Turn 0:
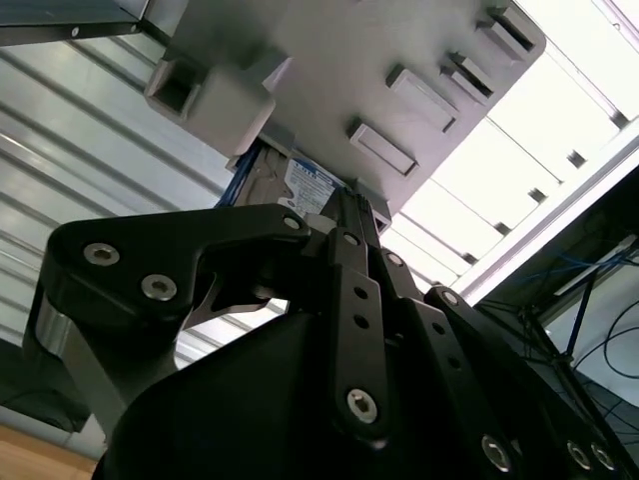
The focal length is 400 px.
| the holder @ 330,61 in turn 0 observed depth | 27.8 centimetres |
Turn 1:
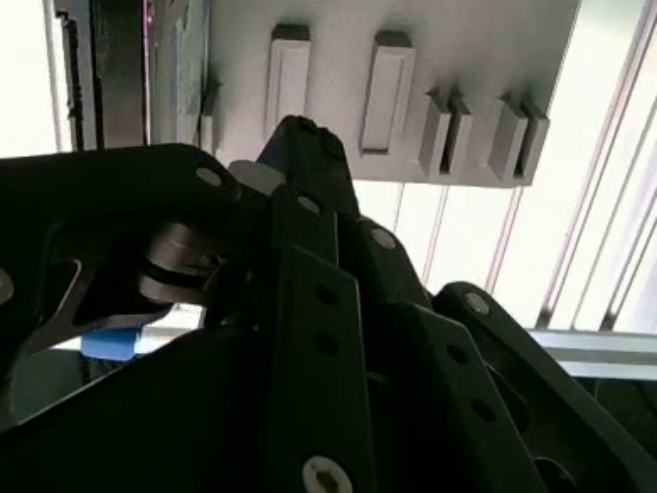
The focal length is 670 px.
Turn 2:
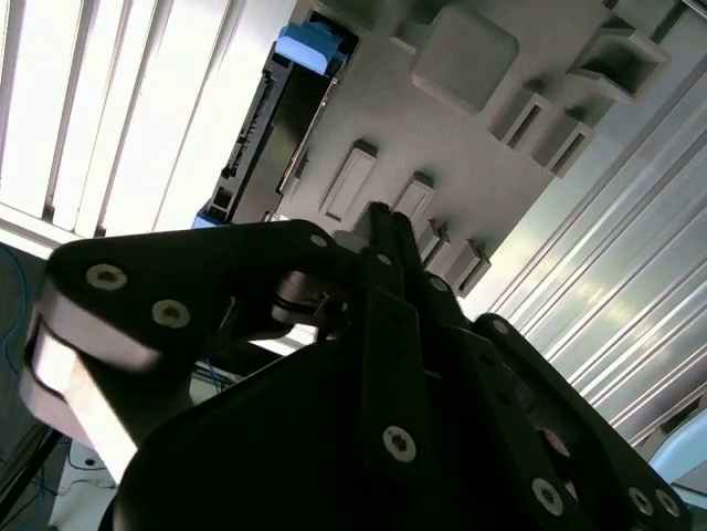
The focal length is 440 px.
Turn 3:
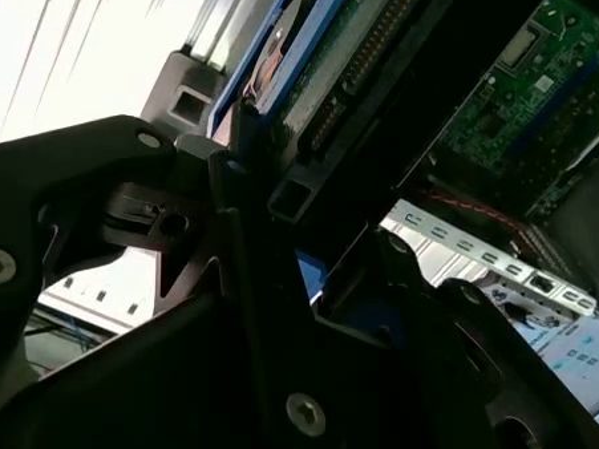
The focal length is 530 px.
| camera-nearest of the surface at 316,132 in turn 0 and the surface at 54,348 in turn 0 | The surface at 54,348 in turn 0 |
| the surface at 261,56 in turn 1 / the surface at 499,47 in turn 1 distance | 11.0 centimetres |
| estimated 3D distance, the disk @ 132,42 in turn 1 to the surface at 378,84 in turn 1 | 17.2 centimetres |
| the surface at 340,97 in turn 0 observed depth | 29.0 centimetres |
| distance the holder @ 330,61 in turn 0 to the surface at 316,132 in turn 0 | 5.2 centimetres |
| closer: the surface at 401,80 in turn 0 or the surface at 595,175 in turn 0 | The surface at 401,80 in turn 0 |
